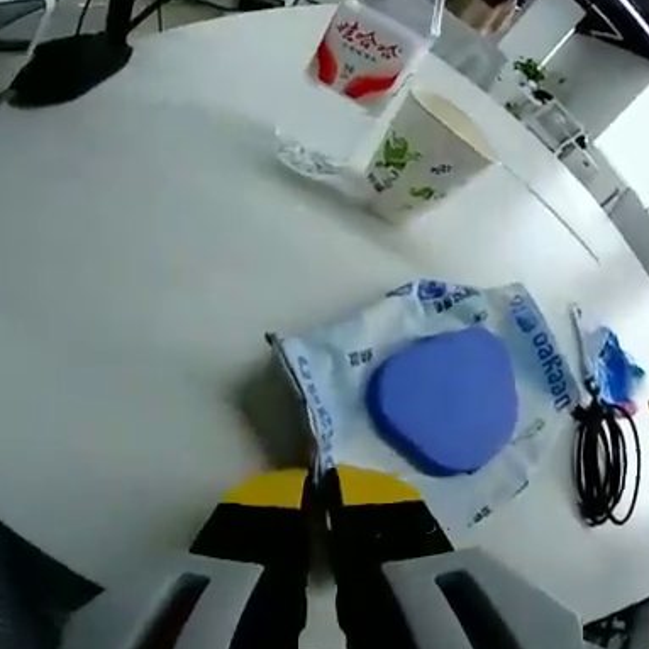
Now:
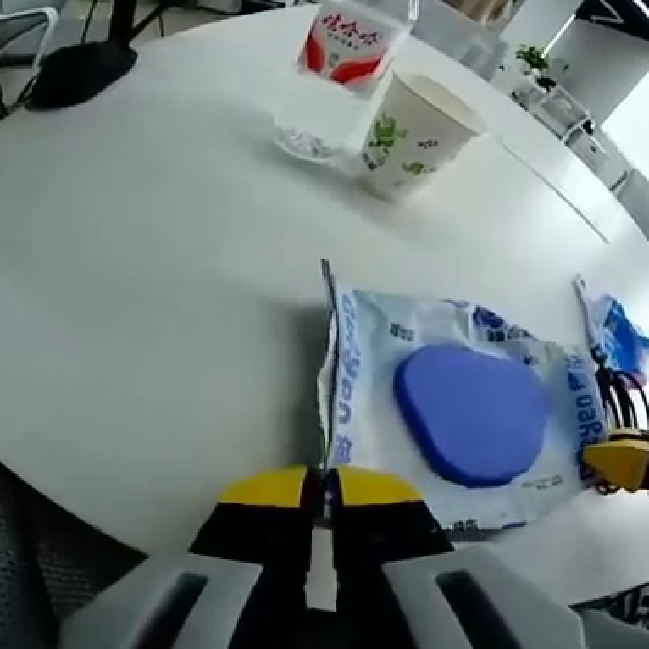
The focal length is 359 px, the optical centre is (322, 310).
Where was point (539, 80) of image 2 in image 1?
[535, 92]
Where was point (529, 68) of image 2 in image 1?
[526, 80]
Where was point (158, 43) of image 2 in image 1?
[155, 38]
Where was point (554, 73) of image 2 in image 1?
[550, 86]
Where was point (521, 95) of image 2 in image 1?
[515, 106]
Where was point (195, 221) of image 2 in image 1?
[189, 242]
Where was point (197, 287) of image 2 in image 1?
[190, 319]
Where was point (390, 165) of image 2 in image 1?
[398, 187]
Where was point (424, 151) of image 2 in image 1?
[436, 177]
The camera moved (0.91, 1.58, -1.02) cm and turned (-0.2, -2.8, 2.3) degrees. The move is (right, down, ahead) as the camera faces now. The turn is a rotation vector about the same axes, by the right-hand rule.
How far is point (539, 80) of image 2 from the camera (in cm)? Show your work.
Same point in image 1: (535, 92)
Lens distortion: too large to triangulate
Estimated depth ≈ 246.6 cm
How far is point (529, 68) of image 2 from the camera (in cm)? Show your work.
Same point in image 1: (526, 80)
Lens distortion: too large to triangulate
Estimated depth ≈ 249.8 cm
